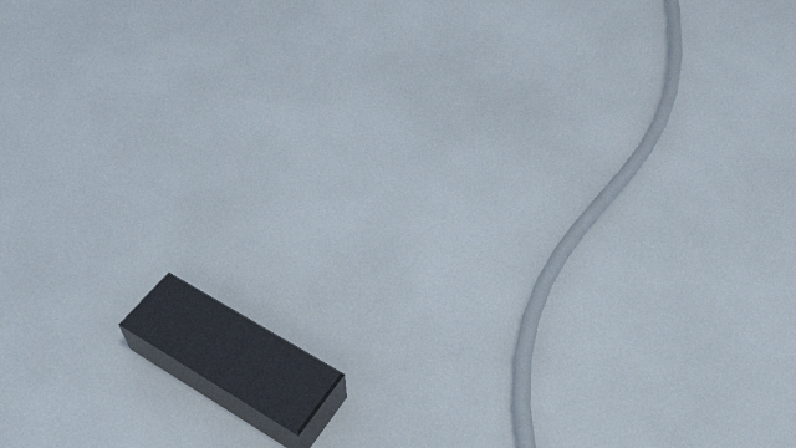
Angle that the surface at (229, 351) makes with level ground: 0 deg
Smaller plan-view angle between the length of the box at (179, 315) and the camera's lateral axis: 32 deg
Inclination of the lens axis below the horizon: 52 deg
